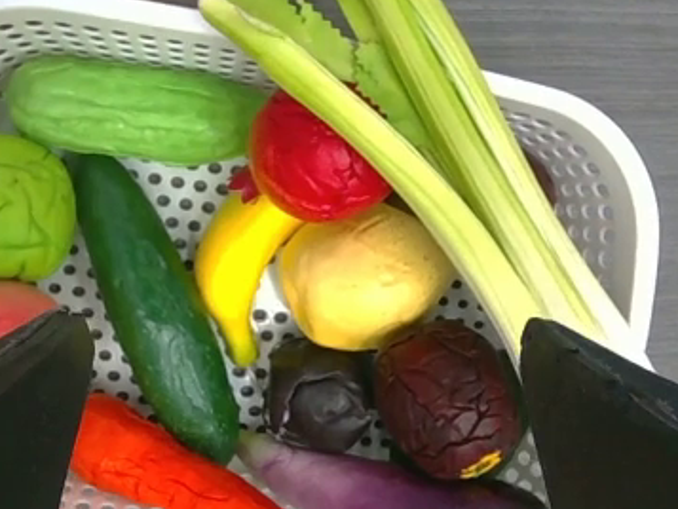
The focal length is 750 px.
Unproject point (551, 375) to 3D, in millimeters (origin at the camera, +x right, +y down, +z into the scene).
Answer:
(37, 21, 132)

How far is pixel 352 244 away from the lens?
339 mm

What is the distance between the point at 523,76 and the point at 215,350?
0.744ft

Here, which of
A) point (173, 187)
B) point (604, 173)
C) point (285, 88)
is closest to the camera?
point (285, 88)

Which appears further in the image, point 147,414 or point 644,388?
point 147,414

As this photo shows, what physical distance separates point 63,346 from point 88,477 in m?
0.25

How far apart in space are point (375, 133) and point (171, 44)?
104mm

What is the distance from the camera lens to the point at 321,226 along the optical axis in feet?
1.14

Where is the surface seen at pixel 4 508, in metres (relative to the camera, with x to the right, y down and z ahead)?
(-0.049, 0.037, 0.108)

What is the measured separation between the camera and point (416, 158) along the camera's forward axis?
0.952 ft

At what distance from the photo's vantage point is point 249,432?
0.39 metres

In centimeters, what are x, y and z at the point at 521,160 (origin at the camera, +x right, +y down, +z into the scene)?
(7.5, -3.9, 30.9)

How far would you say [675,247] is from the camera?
1.490 feet

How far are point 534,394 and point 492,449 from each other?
0.20 meters

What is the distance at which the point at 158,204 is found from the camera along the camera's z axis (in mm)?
388

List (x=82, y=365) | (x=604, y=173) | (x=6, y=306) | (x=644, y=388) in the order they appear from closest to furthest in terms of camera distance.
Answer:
(x=644, y=388) < (x=82, y=365) < (x=6, y=306) < (x=604, y=173)

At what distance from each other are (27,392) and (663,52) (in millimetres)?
423

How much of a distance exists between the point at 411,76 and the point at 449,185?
0.05 m

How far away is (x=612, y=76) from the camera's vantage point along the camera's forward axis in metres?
0.43

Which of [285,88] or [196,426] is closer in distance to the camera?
[285,88]

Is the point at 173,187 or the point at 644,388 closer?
the point at 644,388

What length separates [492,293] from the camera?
1.007ft

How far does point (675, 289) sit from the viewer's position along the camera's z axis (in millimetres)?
458
